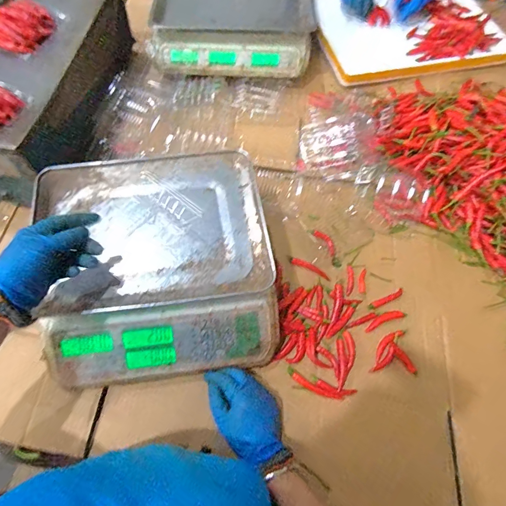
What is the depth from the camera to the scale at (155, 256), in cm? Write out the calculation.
Edges: (34, 311), (277, 311)
Real size across the view ≈ 36.3 cm
Size in the image = 277 - 34 = 243 px
Focal length ≈ 350 px
Depth = focal length × real size / size in the image = 350 × 36.3 / 243 = 52.3 cm
